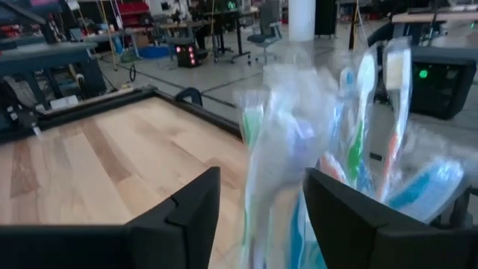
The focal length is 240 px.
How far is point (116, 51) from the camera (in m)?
5.633
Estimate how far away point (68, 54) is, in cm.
97.9
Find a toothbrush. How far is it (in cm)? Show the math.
Pixel: (399, 58)
Edge pixels: (391, 185), (400, 51)
Size in the image = sqrt((400 - 391)^2 + (185 - 51)^2) = 134 px
Physical size ≈ 10.9 cm
Depth = focal length * physical size / size in the image = 240 * 10.9 / 134 = 19.5 cm
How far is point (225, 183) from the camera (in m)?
0.356
